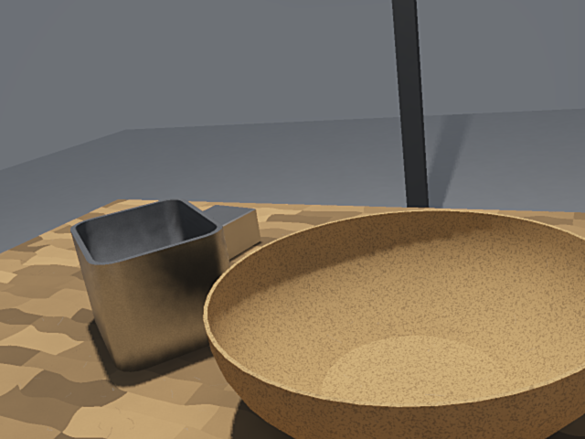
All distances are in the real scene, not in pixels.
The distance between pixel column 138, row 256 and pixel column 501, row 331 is 19.2 centimetres.
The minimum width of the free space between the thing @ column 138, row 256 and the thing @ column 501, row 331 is 2.9 centimetres.
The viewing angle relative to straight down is 71°.
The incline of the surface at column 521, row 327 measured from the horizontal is 35°.
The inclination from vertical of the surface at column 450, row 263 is 35°.
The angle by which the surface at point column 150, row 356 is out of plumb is 0°.
